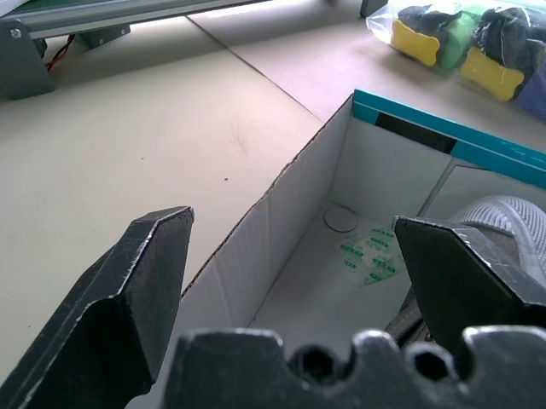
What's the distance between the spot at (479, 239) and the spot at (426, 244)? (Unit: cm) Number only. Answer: 1.4
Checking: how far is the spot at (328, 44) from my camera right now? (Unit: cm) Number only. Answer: 44.5
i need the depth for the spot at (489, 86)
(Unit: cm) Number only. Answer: 37.1
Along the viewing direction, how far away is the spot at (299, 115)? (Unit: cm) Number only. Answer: 33.1
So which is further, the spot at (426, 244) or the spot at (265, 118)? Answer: spot at (265, 118)
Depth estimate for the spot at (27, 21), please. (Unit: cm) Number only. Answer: 25.9
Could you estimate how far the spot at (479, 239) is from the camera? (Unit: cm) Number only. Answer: 7.2
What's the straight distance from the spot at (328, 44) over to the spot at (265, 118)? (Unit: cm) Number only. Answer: 19.7
